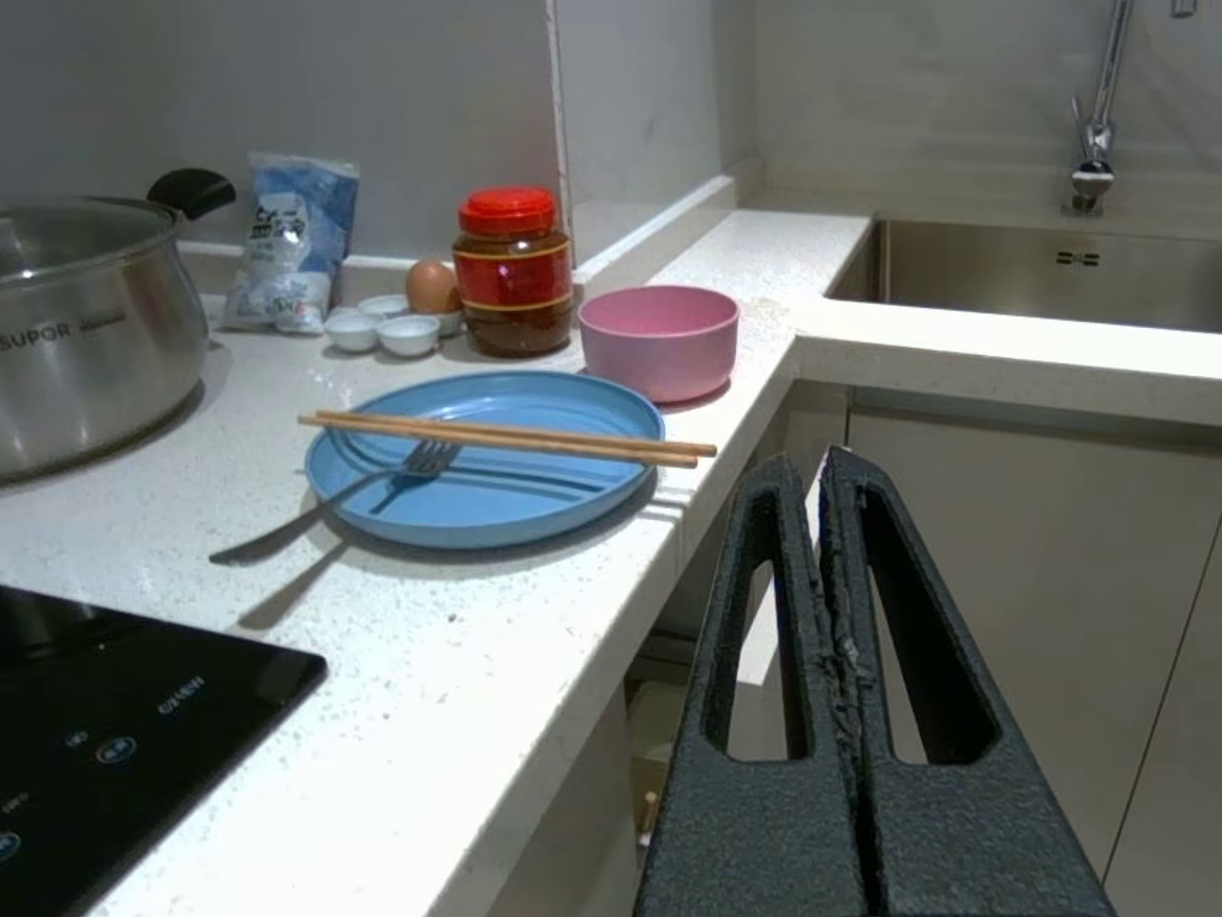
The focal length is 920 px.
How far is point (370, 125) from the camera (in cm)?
74.0
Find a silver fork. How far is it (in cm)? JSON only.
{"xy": [334, 503], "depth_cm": 47.1}
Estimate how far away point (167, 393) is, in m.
0.59
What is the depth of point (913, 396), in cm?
77.7
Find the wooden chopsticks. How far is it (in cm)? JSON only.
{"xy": [510, 437], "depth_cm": 51.9}
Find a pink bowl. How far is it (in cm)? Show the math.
Location: (659, 341)
Opposite edges: (582, 345), (736, 345)
Span in the image = 736 − 582 = 154 px
Actual span ≈ 10.5 cm
Depth = focal length × actual span / span in the image = 920 × 10.5 / 154 = 62.7 cm
